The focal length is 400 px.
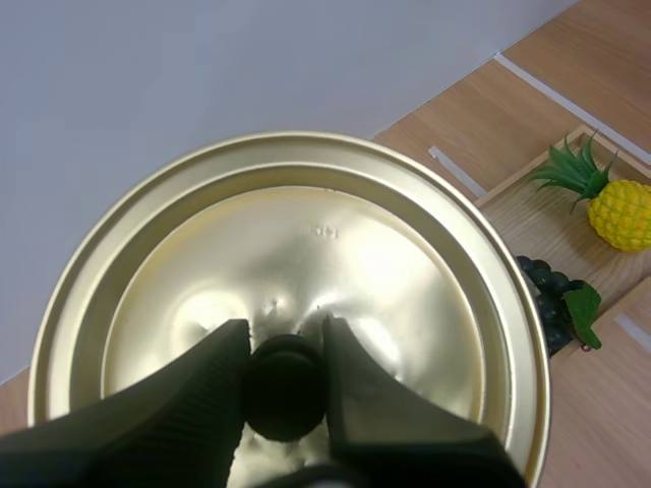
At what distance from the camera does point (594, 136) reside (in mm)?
421

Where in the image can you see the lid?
[336,254]

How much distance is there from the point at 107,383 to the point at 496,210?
1.256ft

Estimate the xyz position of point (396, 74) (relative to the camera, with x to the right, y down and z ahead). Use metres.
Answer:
(0.069, -0.184, 0.430)

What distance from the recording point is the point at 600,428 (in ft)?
1.078

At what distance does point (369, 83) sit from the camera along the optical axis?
415 mm

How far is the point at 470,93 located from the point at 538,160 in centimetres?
13.7

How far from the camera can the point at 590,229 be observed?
39.5cm

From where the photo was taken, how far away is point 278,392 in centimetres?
11.0

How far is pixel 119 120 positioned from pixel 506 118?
41.6cm

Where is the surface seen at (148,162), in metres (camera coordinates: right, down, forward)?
(-0.150, -0.066, 0.320)

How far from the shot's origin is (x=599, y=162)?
0.426 metres

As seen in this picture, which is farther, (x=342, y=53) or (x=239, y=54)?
(x=342, y=53)

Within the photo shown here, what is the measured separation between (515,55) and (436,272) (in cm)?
48.9

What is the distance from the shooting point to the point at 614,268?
376 millimetres

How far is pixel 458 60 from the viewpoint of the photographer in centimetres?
48.1

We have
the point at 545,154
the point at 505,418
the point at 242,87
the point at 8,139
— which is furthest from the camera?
the point at 545,154

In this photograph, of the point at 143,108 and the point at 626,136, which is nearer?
the point at 143,108
